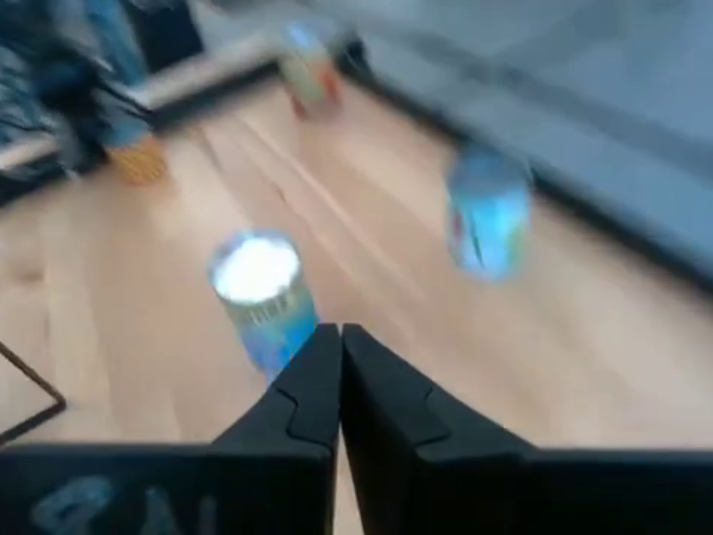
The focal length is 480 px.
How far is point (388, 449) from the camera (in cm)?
6.8
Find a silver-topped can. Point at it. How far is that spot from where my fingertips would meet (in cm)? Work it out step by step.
Where the fingertips would meet: pixel (333, 348), depth ≈ 10.9 cm
Silver-topped can: pixel (257, 283), depth ≈ 33.0 cm
Ahead = object depth - fingertip depth = 33.0 - 10.9 = 22.1 cm
Right of the fingertips ≈ -3.0 cm
Down from the fingertips ≈ -0.7 cm
Straight-line distance = √(ahead² + right² + down²) = √(22.1² + (-3.0)² + (-0.7)²) = 22.3 cm
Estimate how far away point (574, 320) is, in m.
0.35
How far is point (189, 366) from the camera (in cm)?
41.4
